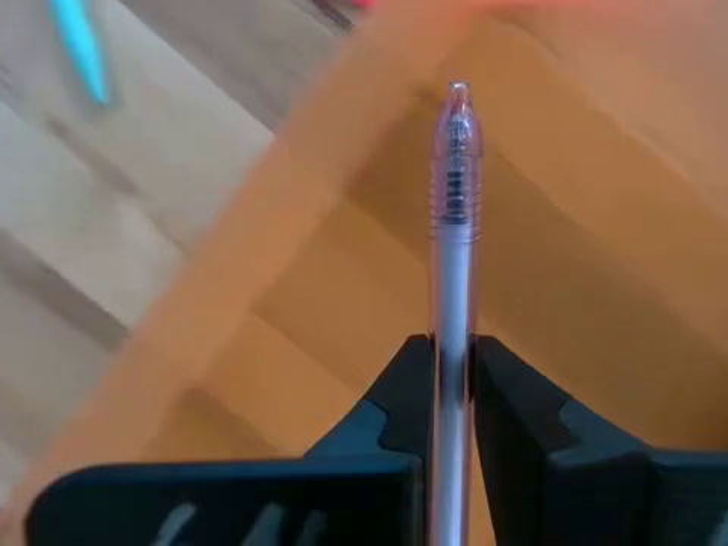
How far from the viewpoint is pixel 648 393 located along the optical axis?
0.165 meters

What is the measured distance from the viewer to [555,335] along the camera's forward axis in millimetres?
167

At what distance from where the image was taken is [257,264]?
0.575 feet

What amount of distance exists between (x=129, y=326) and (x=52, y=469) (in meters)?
0.067

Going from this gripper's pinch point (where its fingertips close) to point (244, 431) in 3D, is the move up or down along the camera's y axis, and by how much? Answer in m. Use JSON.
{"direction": "down", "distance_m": 0.040}

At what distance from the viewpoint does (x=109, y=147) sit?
0.574 ft

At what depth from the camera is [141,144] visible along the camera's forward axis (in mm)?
174

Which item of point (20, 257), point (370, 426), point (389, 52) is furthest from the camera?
point (20, 257)

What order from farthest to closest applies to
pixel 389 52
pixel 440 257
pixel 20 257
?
pixel 20 257
pixel 389 52
pixel 440 257

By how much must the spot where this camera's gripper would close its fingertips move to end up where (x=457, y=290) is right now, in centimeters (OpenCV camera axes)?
(-0.2, -1.5, -1.1)

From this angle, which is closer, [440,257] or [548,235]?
[440,257]

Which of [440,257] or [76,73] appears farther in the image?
[76,73]

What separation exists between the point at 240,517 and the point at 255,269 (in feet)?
0.470

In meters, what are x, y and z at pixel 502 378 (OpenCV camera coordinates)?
(0.024, 0.018, 0.082)

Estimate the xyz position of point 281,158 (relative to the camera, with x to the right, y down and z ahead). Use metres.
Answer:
(-0.027, -0.038, 0.169)

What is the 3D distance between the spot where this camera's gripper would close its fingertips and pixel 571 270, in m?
0.077

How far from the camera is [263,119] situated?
167 mm

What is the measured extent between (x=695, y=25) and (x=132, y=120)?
187 millimetres

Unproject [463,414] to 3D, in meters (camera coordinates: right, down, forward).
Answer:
(0.021, 0.030, 0.103)

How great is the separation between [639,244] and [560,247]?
0.027 metres

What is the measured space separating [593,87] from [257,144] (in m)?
0.113

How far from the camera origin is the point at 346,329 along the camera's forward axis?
175 millimetres

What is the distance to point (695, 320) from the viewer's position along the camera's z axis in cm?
15.8

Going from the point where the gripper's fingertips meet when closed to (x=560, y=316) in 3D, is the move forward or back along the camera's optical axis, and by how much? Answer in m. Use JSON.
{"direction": "forward", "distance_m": 0.058}

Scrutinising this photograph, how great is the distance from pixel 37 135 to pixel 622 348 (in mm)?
215

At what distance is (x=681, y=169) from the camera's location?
6.04 inches
